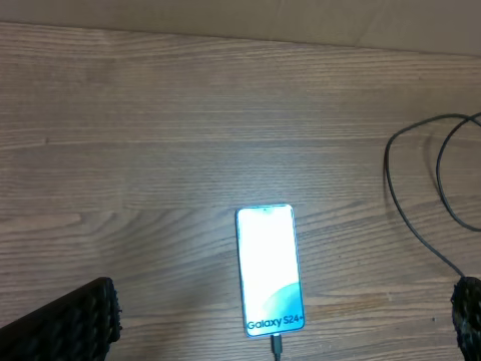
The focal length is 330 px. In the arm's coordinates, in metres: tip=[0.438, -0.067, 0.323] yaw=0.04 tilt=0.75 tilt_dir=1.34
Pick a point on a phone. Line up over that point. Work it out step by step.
Phone: at (267, 237)
Where the gripper would land: (209, 273)
Offset right in the image ≈ 0.071 m
Offset up in the image ≈ 0.045 m
Image right, in the arm's axes = (cos(yaw), sin(yaw)) = (cos(0.04), sin(0.04)) = (0.999, 0.040)
Image up, in the arm's axes = (-sin(yaw), cos(yaw)) = (-0.040, 0.999)
Move = offset right × image right + offset up × image up = 0.071 × (0.999, 0.040) + 0.045 × (-0.040, 0.999) = (0.069, 0.048) m
New position = tip + move = (0.438, -0.067) + (0.069, 0.048) = (0.507, -0.019) m
Distance to move = √(0.069² + 0.048²) = 0.084 m
Lined up before moving (within 0.02 m)? 0.084 ≥ 0.02, so no
